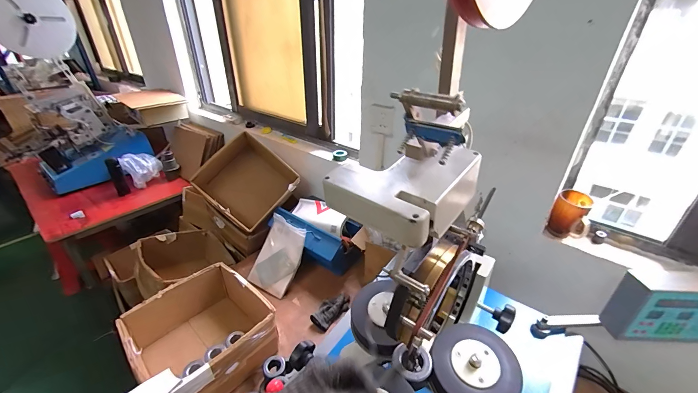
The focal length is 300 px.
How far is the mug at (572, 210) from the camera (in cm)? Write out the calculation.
Endpoints: (580, 191), (556, 237)
Actual size: about 14.1 cm
Apparent size = sqrt((580 - 556)^2 + (237 - 191)^2) = 52 px
Distance from the camera = focal length * actual size / apparent size = 300 * 14.1 / 52 = 81.3 cm
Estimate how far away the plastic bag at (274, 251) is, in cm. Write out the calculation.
Endpoints: (292, 224), (265, 291)
Actual size: about 27.6 cm
Apparent size = sqrt((292 - 265)^2 + (291 - 224)^2) = 72 px
Distance from the camera = focal length * actual size / apparent size = 300 * 27.6 / 72 = 115.0 cm
